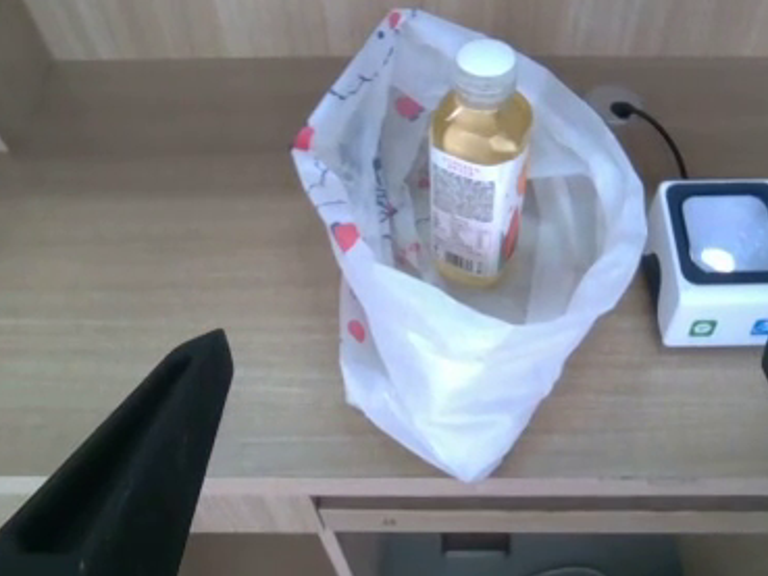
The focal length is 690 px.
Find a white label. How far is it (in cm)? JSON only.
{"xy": [475, 190], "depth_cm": 45.4}
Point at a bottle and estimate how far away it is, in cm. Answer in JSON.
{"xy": [483, 115], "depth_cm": 42.0}
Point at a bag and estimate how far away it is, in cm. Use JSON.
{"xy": [452, 350], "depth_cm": 37.7}
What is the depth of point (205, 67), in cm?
69.4
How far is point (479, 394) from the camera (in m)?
0.394
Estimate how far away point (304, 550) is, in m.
1.036
